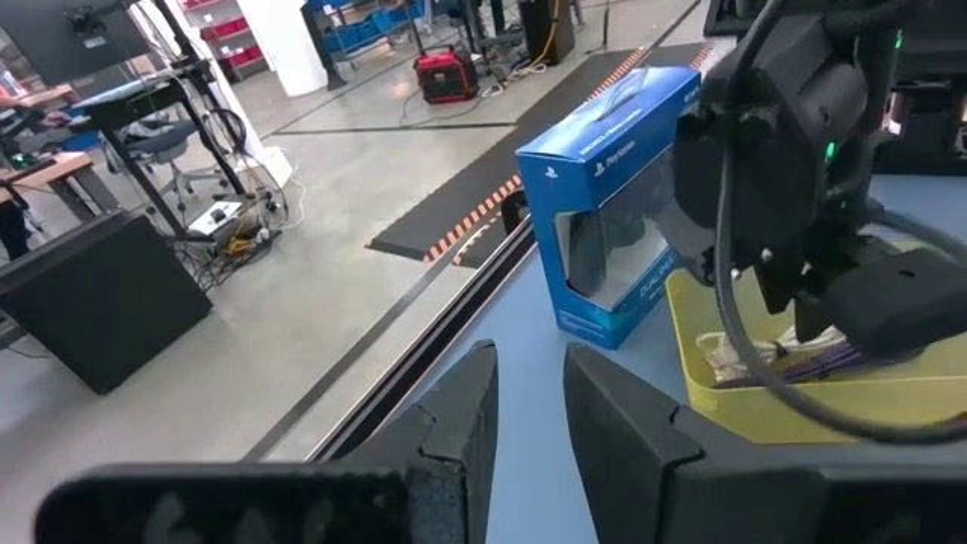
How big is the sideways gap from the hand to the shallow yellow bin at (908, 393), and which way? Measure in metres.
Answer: Right 0.26 metres
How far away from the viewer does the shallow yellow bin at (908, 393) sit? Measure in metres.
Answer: About 0.31 metres
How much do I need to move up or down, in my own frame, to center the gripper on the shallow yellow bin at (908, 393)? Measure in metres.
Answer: Down 0.12 metres
